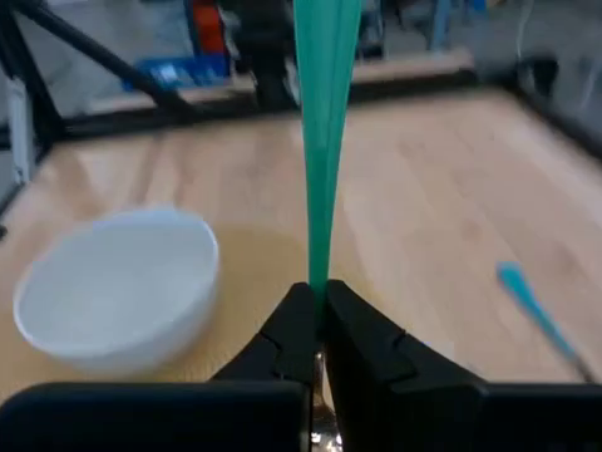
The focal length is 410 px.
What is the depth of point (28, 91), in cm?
59.1
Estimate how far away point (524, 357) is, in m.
0.293
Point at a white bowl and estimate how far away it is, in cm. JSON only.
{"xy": [116, 293], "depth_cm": 35.8}
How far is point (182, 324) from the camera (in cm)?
27.0
